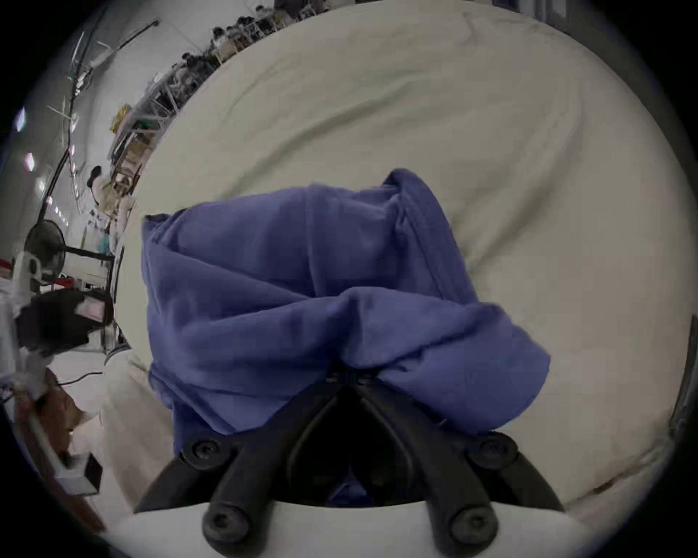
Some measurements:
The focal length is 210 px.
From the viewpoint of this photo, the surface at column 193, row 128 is 28.9 centimeters away.
